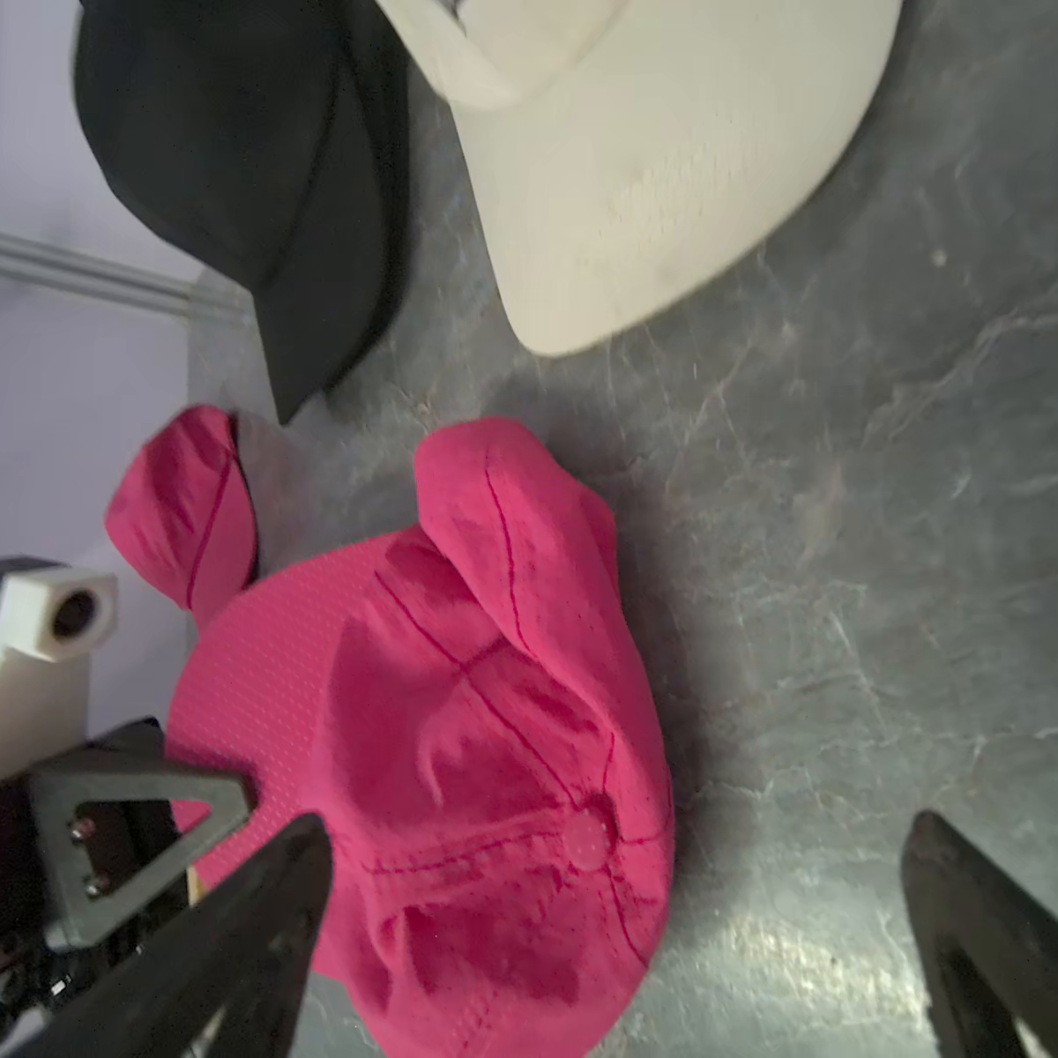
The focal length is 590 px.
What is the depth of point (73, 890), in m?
0.219
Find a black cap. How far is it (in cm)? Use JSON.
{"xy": [244, 156], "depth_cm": 29.0}
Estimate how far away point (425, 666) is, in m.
0.189
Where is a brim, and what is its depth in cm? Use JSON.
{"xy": [667, 152], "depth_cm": 16.4}
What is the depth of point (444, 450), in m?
0.193
